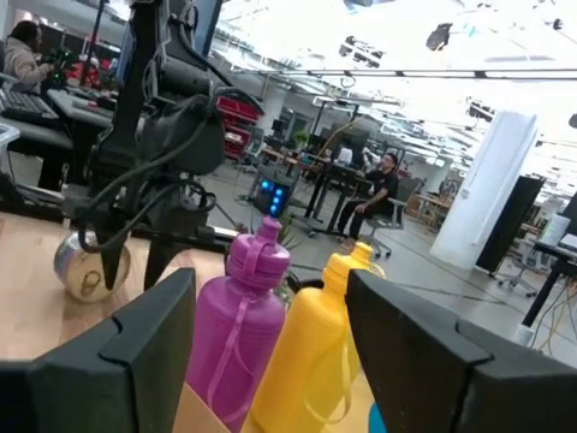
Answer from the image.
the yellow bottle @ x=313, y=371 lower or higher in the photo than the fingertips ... lower
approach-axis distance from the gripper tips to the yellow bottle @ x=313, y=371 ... 17.4 centimetres
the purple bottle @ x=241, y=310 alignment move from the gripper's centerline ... left: 0.6 centimetres, down: 10.9 centimetres
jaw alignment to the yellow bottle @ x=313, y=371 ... right: 5.7 centimetres, down: 18.6 centimetres
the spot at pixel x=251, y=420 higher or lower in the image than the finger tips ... lower
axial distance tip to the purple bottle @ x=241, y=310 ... 15.1 centimetres
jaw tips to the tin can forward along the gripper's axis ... 32.3 centimetres
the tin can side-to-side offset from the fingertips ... left: 19.8 centimetres
